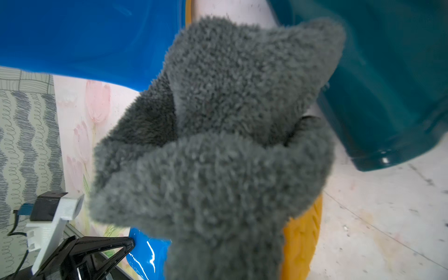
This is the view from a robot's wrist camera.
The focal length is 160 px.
Depth reading at the dark teal boot near (388, 84)? Answer in millimeters. Answer in a sentence.
=> The photo places the dark teal boot near (388, 84) at a depth of 109 millimetres.
Which one is deeper in the image, the spot at (99, 56) or the spot at (48, 138)? Answer in a sentence.
=> Between the spot at (48, 138) and the spot at (99, 56), the more distant from the lens is the spot at (48, 138).
I want to know how far the spot at (388, 138) is from the camera. Answer in millimeters. Answer in a sentence.
=> Relative to the camera, the spot at (388, 138) sits at a depth of 111 millimetres.
Please identify which of the spot at (37, 155) and the spot at (39, 240) is nearest the camera. Answer in a sentence.
=> Of the spot at (37, 155) and the spot at (39, 240), the shallower in depth is the spot at (39, 240).
Estimate depth: the spot at (100, 55). Answer in millimeters. Answer in a sentence.
=> The distance between the lens and the spot at (100, 55) is 120 millimetres.
